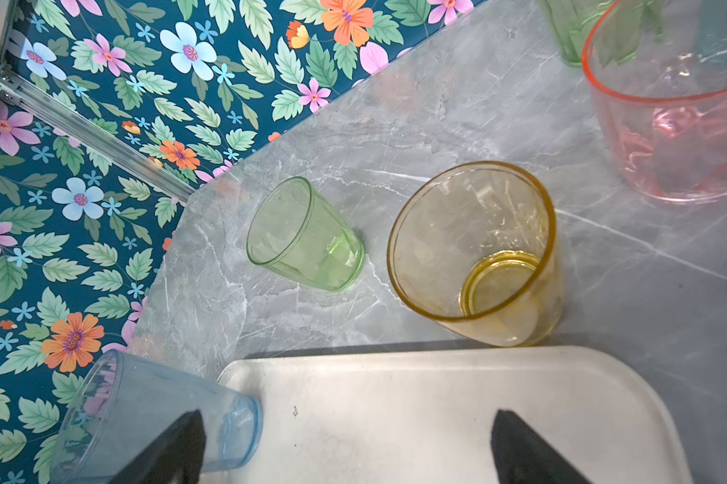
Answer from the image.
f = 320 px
Is the short amber tumbler at column 475, row 250 closer to the image's right edge than to its left edge?

yes

If a robot that mixes up left and right were told to grab the one on the right in this view, which of the short amber tumbler at column 475, row 250 or the short green tumbler at column 301, row 236 would it grab?

the short green tumbler

